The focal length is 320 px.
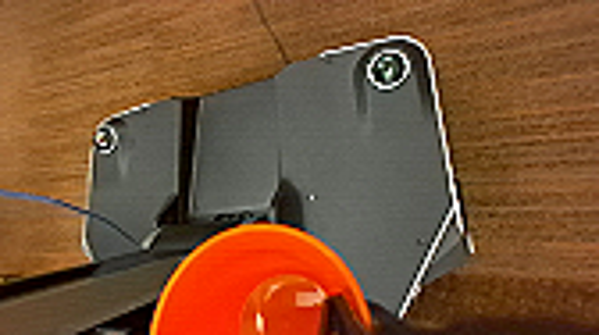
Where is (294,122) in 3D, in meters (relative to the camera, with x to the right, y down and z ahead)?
(-0.007, -0.067, 0.482)

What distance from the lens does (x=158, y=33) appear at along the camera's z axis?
2.664ft

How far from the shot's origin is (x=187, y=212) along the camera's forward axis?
56.2 centimetres

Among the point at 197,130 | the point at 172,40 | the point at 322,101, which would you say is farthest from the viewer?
the point at 172,40

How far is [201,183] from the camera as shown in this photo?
1.904 feet

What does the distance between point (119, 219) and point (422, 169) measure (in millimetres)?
538

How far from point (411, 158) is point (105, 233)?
1.867ft

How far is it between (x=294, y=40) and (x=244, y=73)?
119 mm

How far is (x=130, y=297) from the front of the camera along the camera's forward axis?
24.5cm

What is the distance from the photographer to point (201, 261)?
13.9cm

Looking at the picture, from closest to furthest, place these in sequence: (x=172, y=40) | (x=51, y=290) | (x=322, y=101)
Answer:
(x=51, y=290)
(x=322, y=101)
(x=172, y=40)

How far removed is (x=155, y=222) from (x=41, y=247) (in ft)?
2.284

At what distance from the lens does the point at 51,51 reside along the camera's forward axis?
42.79 inches

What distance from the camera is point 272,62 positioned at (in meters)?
0.622

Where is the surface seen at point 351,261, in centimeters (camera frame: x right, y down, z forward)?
(6.7, 12.1, 41.1)

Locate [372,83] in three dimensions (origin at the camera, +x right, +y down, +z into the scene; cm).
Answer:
(10.1, -11.5, 44.1)

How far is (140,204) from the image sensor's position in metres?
0.586

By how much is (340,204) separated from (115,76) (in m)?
0.769

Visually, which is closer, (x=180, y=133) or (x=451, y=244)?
(x=451, y=244)

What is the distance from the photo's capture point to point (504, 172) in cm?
44.1

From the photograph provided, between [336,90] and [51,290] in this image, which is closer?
[51,290]

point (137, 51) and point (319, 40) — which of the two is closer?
point (319, 40)

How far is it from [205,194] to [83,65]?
0.690 m
